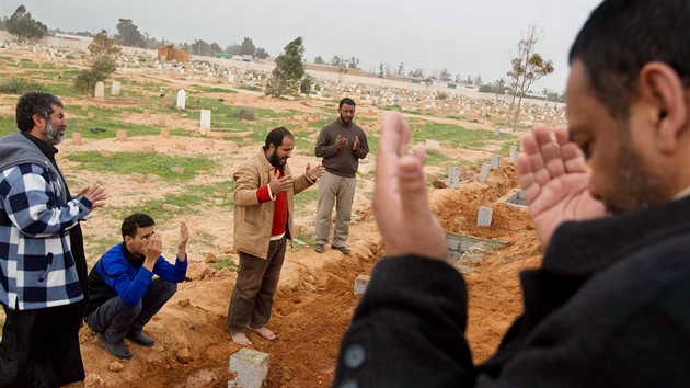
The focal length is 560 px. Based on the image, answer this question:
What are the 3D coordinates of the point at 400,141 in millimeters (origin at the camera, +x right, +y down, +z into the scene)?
(104, -98, 1047)

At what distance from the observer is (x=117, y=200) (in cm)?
914

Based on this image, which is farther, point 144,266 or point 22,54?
point 22,54

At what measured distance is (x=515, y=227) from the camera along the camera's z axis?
406 inches

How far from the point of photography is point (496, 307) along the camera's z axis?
6.00m

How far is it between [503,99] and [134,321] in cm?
6749

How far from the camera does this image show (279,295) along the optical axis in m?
6.52

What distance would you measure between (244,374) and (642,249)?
12.8 feet

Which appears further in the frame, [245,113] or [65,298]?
[245,113]

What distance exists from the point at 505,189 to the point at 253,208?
10312 mm

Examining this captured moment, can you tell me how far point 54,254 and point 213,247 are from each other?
166 inches

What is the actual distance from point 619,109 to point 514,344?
36 cm

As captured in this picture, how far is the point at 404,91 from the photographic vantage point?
67.7m

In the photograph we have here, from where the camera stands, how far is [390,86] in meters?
74.0

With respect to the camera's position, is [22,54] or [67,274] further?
[22,54]

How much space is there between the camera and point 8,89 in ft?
66.0

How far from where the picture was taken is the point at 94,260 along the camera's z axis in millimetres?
6598

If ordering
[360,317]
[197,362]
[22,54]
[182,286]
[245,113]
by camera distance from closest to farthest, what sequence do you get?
[360,317] → [197,362] → [182,286] → [245,113] → [22,54]

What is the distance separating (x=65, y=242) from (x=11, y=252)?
11.9 inches

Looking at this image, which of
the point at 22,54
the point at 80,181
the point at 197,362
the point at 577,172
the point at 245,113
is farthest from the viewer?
the point at 22,54

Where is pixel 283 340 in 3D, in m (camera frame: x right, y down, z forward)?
(-0.61, 1.45, 5.52)

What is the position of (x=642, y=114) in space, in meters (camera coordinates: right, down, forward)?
(0.39, -0.11, 0.74)

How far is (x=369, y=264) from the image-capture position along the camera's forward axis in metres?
8.22
